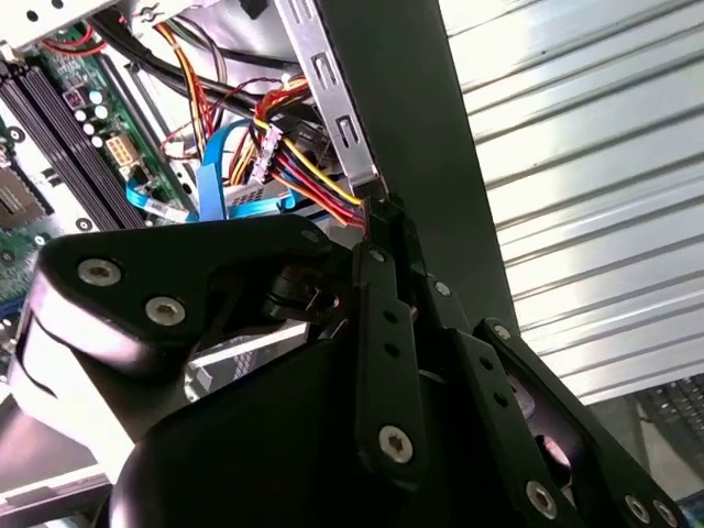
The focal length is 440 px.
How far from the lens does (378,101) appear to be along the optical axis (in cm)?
15.4

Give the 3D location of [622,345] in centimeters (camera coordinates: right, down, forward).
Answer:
(27.9, 8.7, 44.4)

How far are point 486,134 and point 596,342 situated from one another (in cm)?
25.5

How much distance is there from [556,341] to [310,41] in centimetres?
39.9

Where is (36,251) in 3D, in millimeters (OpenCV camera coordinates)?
(-256, -9, 351)

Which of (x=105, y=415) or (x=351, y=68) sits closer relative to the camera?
(x=105, y=415)

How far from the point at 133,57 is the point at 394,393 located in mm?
256

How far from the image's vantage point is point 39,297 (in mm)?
69

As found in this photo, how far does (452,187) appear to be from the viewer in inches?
6.69

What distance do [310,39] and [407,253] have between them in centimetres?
8.0

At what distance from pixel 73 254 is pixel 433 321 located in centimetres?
7.8

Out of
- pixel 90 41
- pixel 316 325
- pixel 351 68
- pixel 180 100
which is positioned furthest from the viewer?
pixel 180 100

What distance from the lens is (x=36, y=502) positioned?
0.852 feet

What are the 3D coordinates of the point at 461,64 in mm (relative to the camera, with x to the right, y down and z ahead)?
(79, -142, 310)

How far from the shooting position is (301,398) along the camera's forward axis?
7.5 cm

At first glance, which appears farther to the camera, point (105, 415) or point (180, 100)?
point (180, 100)

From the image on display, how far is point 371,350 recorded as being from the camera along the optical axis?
81mm

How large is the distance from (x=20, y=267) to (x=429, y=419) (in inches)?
15.78

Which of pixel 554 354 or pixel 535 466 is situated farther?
pixel 554 354

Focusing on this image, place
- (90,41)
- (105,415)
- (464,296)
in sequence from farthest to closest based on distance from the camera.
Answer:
(90,41), (464,296), (105,415)

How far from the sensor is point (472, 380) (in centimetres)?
8.6

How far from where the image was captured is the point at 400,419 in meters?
0.07

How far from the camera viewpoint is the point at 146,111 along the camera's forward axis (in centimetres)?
30.9
